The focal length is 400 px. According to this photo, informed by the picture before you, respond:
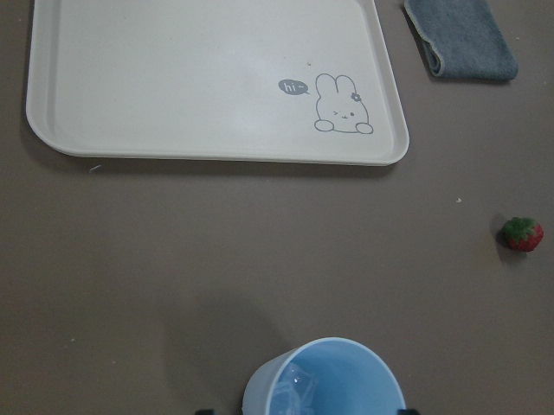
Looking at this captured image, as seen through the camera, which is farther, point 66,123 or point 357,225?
point 357,225

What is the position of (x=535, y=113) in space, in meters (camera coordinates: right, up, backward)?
(0.300, 0.112, -0.466)

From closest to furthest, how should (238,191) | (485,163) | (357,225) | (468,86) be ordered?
1. (238,191)
2. (357,225)
3. (485,163)
4. (468,86)

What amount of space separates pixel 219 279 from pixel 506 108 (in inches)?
14.98

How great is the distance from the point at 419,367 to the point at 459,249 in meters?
0.114

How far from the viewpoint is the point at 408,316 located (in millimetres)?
320

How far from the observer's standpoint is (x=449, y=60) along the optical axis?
0.423 m

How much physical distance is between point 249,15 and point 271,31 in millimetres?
24

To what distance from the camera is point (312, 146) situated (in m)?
0.344

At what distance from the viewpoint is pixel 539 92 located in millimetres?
484

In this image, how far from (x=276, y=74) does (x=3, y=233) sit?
0.243 meters

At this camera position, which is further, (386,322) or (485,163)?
(485,163)

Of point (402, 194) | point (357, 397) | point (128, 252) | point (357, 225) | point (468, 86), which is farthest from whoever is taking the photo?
point (468, 86)

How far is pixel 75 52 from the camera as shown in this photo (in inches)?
11.92

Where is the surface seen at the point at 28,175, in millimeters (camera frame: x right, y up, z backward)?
(-163, 23, -264)

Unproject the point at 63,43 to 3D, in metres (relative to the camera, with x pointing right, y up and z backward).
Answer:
(-0.161, 0.125, -0.302)

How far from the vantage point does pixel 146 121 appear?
303 millimetres

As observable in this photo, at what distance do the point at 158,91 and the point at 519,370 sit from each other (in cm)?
37.5

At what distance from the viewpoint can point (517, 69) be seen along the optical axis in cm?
46.0

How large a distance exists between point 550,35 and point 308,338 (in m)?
0.536

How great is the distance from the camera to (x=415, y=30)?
44.6 centimetres

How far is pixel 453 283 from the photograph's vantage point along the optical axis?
0.345m

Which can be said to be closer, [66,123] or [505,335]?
[66,123]
